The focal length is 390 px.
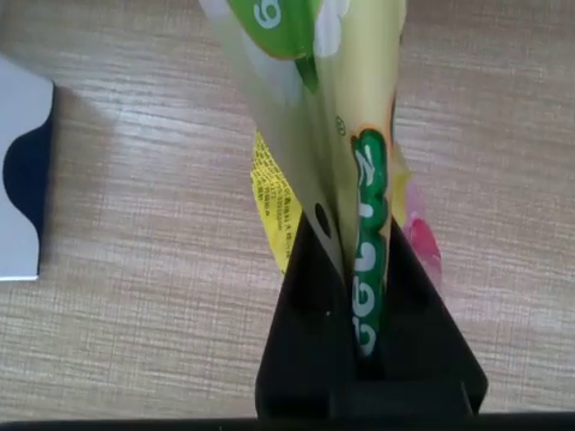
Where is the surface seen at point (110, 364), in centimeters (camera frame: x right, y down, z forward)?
(-9.5, 8.0, 21.5)

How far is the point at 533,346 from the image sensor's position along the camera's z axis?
0.203 meters

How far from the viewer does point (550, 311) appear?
0.203 meters

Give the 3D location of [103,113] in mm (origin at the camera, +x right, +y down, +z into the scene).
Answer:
(-101, -56, 219)

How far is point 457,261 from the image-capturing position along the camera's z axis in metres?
0.206

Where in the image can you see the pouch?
(337, 156)

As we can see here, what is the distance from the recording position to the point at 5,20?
22.3cm

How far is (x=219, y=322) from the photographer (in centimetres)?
21.3

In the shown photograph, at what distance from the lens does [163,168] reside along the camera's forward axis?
0.216 meters

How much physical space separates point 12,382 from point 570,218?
313 mm

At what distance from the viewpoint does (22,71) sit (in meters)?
0.193

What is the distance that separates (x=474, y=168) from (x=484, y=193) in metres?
0.015

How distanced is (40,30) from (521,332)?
311mm

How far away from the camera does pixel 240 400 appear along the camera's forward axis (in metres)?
0.212

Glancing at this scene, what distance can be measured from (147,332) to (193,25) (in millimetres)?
169
